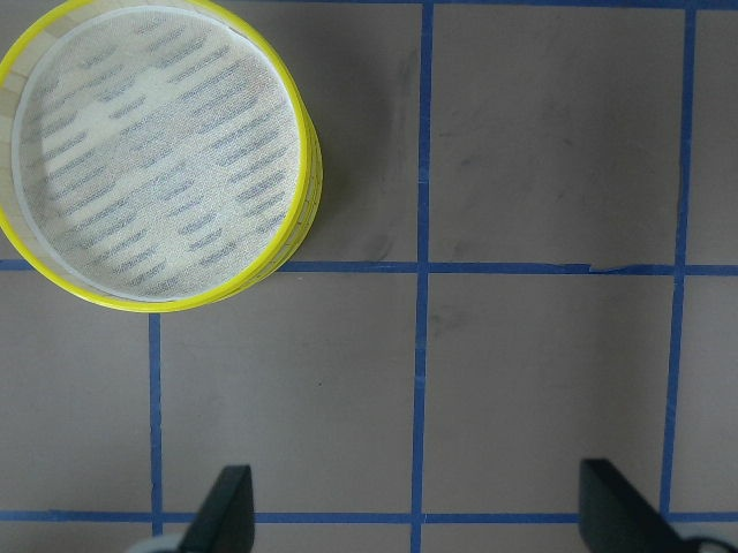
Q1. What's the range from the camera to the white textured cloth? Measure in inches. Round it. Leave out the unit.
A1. 15

